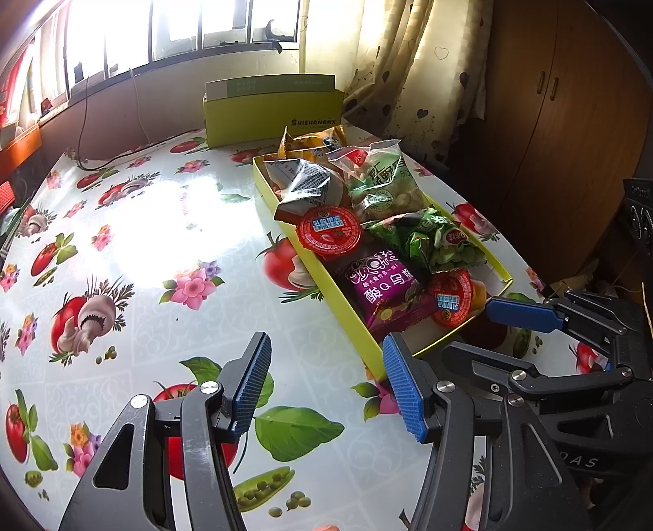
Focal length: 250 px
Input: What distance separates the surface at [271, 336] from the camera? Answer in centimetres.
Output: The camera depth at the surface at [271, 336] is 17.1 centimetres.
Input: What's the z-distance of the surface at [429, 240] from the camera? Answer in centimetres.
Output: The depth of the surface at [429, 240] is 16.6 centimetres.
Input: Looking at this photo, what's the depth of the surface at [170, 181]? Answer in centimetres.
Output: The camera is separated from the surface at [170, 181] by 30.8 centimetres.
